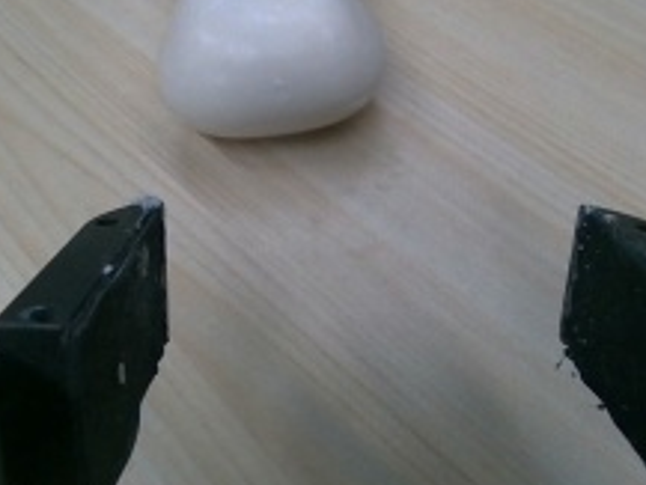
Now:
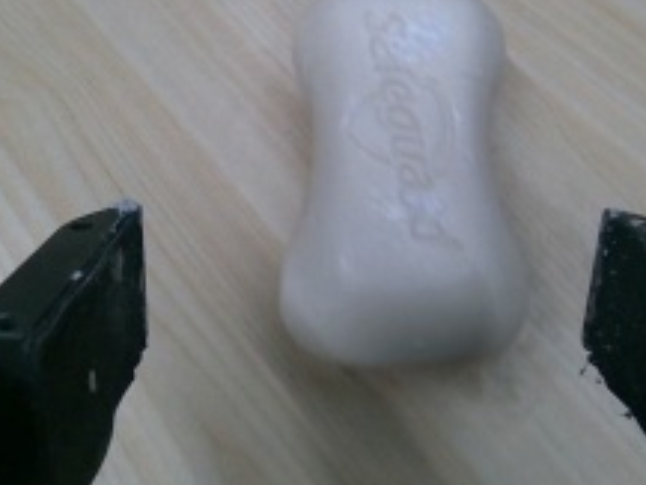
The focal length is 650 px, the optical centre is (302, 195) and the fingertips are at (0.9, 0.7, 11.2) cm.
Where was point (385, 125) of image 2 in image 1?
out of view
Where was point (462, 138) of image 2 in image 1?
out of view
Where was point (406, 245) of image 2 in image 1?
[255, 0]
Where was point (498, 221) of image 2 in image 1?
out of view
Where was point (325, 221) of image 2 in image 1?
[185, 5]
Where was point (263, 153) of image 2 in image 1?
[150, 11]
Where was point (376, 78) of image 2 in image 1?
out of view
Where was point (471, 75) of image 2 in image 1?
out of view
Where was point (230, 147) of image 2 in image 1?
[120, 12]
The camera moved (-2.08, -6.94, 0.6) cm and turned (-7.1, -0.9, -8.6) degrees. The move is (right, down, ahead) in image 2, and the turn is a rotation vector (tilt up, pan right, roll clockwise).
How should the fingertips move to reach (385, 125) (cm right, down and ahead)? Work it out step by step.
In image 1: out of view, so can't triangulate
Depth ≈ 13.8 cm
Right of the camera = (x − centre x) × depth ÷ focal length = (385 − 302) × 13.8 ÷ 650 = 1.8 cm
Down from the camera = (y − centre y) × depth ÷ focal length = (125 − 195) × 13.8 ÷ 650 = -1.5 cm
From the fingertips = (right, down, depth) − fingertips = (1.8, -1.5, 13.8) − (0.9, 0.7, 11.2) = (0.9, -2.2, 2.6) cm
Between the fingers? no
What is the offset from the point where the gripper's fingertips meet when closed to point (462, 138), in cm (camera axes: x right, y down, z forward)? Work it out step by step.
In image 1: out of view, so can't triangulate
Depth ≈ 13.7 cm
Right of the camera = (x − centre x) × depth ÷ focal length = (462 − 302) × 13.7 ÷ 650 = 3.4 cm
Down from the camera = (y − centre y) × depth ÷ focal length = (138 − 195) × 13.7 ÷ 650 = -1.2 cm
From the fingertips = (right, down, depth) − fingertips = (3.4, -1.2, 13.7) − (0.9, 0.7, 11.2) = (2.5, -1.9, 2.5) cm
Between the fingers? no
